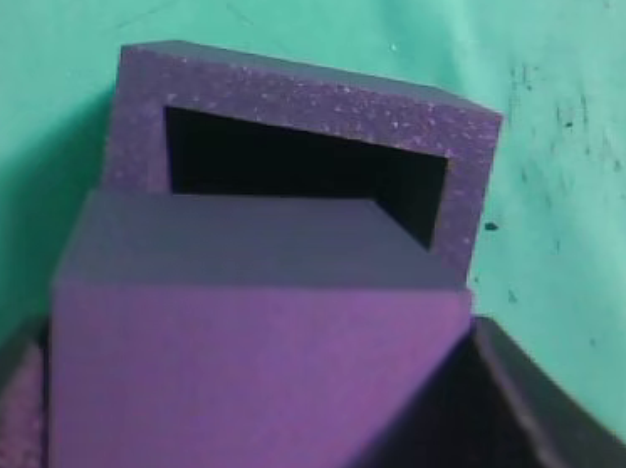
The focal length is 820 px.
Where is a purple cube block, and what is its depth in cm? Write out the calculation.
Pixel: (427, 140)
Edge pixels: (116, 96), (483, 194)
Size in pixels = √((483 − 116)² + (194 − 96)²) = 380 px
Actual size ≈ 7.9 cm
Depth = focal length × actual size ÷ size in pixels = 820 × 7.9 ÷ 380 = 17.0 cm
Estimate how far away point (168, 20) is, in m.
0.249
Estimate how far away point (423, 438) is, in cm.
11.0
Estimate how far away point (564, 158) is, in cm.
24.8
